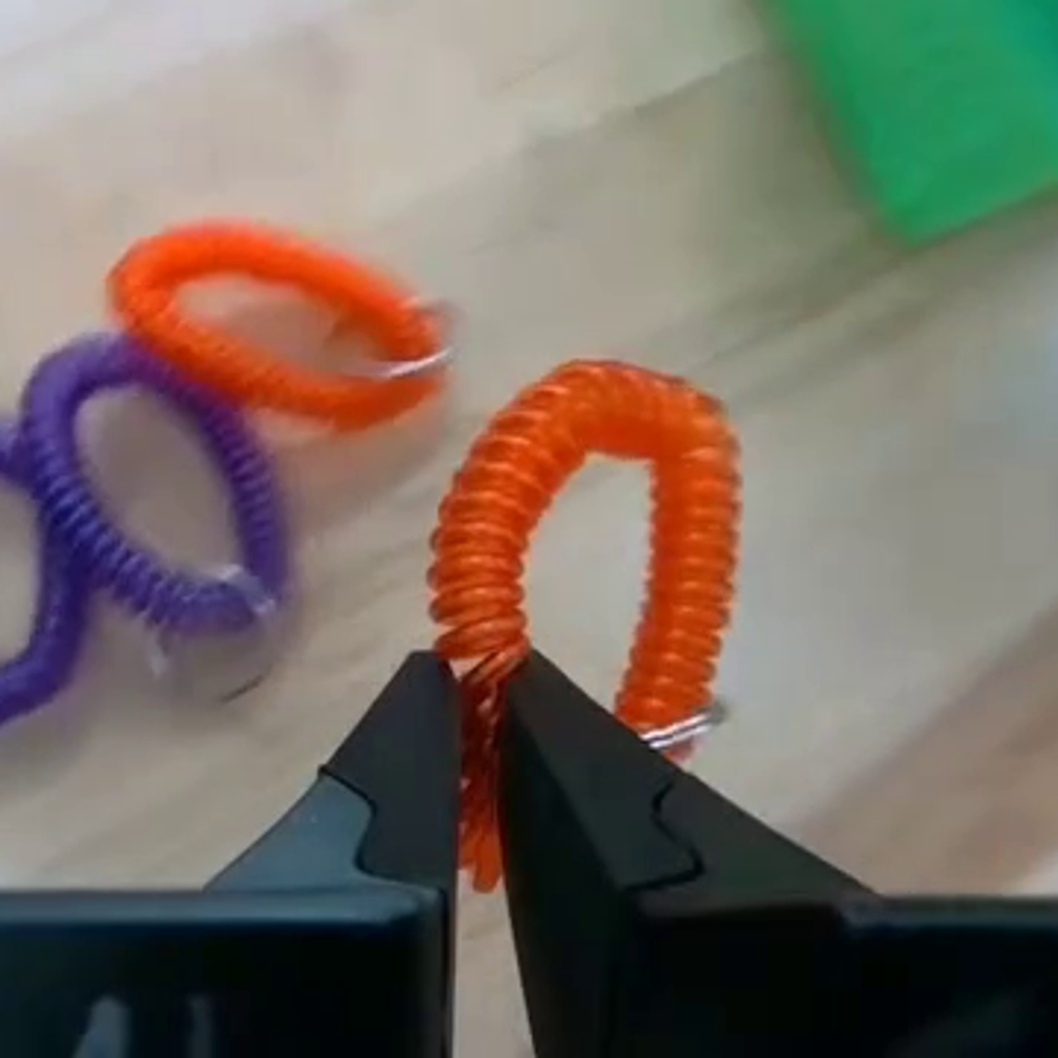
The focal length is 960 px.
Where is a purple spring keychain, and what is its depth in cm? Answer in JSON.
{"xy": [192, 603], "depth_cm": 17.6}
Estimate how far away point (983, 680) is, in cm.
20.1
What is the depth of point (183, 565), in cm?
18.3
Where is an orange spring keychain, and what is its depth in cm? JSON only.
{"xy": [218, 248], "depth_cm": 17.9}
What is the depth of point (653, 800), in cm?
7.1
